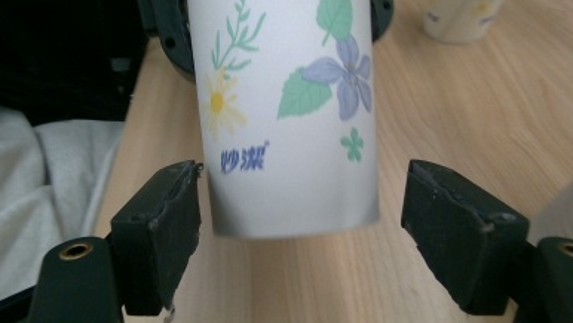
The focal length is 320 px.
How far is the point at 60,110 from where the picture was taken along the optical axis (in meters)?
0.309

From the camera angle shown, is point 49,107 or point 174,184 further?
point 49,107

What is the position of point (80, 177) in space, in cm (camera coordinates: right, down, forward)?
(-17.6, 1.3, 26.8)

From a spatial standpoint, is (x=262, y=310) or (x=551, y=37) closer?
(x=262, y=310)

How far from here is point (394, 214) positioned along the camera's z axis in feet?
0.680

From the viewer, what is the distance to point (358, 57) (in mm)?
97

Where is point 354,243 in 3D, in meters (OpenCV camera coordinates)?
(0.041, 0.051, 0.199)

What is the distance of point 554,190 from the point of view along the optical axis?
0.203 m

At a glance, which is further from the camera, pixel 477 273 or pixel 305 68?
pixel 305 68

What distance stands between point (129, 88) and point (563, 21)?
16.61 inches

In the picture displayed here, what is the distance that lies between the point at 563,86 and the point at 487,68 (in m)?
0.052

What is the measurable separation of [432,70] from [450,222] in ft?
0.782

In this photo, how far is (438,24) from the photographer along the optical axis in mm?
290

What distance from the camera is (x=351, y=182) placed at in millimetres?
98

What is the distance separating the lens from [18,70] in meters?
0.283

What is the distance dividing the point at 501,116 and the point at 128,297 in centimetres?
26.7

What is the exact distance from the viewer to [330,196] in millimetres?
94

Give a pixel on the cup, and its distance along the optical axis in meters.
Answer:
[288,111], 0.096 meters
